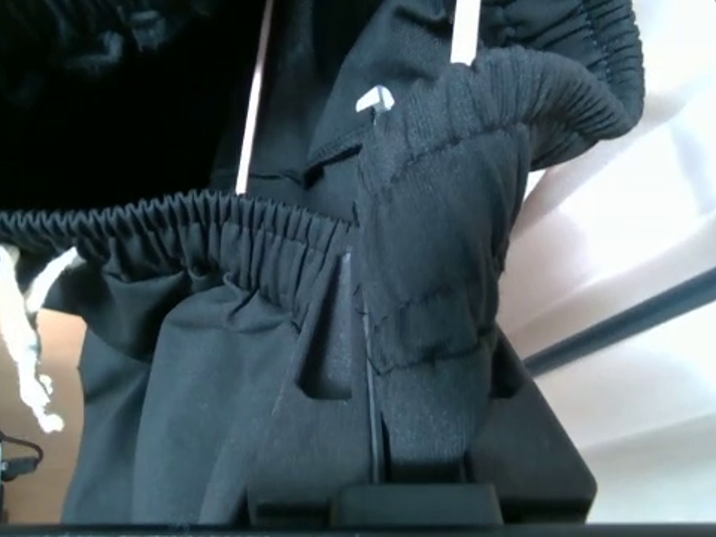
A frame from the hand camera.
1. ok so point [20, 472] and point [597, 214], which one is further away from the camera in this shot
Point [20, 472].
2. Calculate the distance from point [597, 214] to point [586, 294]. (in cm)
12.7 cm.
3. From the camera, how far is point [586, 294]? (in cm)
71.1 cm.
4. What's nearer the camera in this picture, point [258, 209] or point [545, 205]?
Point [258, 209].
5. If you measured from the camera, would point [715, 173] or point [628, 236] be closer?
Point [715, 173].
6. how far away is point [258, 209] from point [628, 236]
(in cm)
63.6 cm.
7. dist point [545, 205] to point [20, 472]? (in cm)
91.5 cm.
